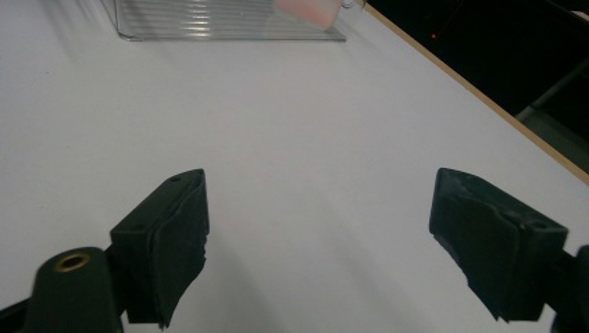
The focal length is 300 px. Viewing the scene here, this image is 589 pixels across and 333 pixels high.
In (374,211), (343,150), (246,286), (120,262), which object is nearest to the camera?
(120,262)

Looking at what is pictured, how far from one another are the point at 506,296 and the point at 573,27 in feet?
3.727

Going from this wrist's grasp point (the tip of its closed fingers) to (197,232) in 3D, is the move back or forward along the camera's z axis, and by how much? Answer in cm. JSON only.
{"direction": "back", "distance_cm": 3.0}

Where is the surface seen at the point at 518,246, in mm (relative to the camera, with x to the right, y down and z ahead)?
(47, 17, 62)

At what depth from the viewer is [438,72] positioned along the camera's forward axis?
1.324 ft

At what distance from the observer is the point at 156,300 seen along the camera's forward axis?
6.2 centimetres

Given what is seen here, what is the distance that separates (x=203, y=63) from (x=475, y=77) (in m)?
1.722

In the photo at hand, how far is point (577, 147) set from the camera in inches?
52.93

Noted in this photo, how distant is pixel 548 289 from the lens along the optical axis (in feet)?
0.208

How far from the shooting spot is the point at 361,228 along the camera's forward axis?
0.185 metres

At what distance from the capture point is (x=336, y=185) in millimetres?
202

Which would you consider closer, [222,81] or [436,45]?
[222,81]

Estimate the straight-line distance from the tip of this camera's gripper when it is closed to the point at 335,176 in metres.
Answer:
0.096

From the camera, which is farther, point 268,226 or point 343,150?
point 343,150

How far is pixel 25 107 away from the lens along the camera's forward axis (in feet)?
0.526

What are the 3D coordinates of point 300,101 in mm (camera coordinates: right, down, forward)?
(6, -53, 250)

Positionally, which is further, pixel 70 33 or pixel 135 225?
pixel 70 33

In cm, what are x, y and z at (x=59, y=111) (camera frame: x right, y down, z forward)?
(-13.0, -3.0, 16.6)

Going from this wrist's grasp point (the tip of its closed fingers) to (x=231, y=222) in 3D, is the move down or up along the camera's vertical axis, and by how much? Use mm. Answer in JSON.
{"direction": "down", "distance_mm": 23}

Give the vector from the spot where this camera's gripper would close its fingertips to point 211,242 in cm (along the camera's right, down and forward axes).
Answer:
(-4.9, 3.1, 3.5)

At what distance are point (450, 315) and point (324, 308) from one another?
0.077 meters

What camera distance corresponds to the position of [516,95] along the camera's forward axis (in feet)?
4.602

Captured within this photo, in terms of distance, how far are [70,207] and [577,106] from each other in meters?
1.817

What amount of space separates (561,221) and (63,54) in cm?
41.4

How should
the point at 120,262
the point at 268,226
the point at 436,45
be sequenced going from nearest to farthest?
the point at 120,262 < the point at 268,226 < the point at 436,45

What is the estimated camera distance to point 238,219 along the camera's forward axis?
160 mm

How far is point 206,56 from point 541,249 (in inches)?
9.73
